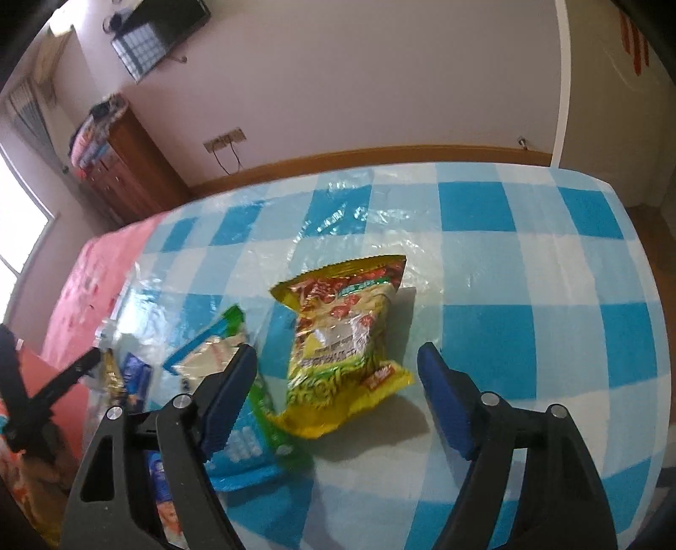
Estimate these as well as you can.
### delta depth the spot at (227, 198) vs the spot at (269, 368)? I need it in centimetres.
About 13.0 cm

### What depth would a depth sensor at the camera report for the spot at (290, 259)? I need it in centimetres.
About 20.0 cm

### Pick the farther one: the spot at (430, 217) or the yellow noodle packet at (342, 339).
The spot at (430, 217)

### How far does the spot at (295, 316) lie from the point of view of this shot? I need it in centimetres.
About 17.1 cm

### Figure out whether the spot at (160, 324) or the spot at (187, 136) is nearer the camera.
The spot at (160, 324)

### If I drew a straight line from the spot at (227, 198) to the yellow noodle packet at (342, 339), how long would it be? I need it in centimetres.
About 25.5 cm

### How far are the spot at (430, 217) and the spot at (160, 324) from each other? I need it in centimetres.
About 26.7 cm

